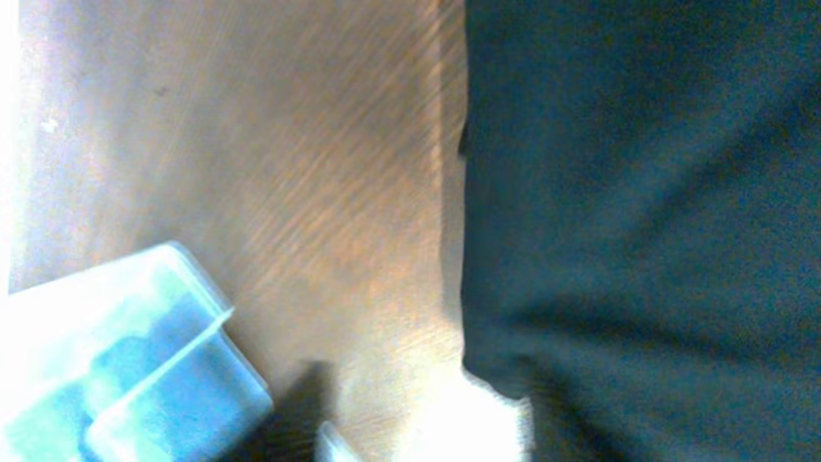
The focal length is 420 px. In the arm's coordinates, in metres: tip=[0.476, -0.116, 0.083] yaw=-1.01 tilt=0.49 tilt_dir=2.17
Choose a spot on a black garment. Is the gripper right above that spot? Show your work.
Black garment: pixel (643, 281)
Going straight down, the gripper lands at: (503, 246)
Error right in the picture ≈ 0.048 m
Error up in the picture ≈ -0.005 m
Picture right, in the arm's axes = (cos(yaw), sin(yaw)) = (cos(-1.01), sin(-1.01)) = (0.532, -0.847)
Picture up, in the arm's axes = (-sin(yaw), cos(yaw)) = (0.847, 0.532)
Move = error right × picture right + error up × picture up = 0.048 × (0.532, -0.847) + (-0.005) × (0.847, 0.532) = (0.021, -0.043) m
New position = tip + move = (0.476, -0.116) + (0.021, -0.043) = (0.497, -0.159) m
Distance to move = √(0.021² + (-0.043)²) = 0.048 m
Lined up (within 0.02 m)? 0.048 ≥ 0.02, so no
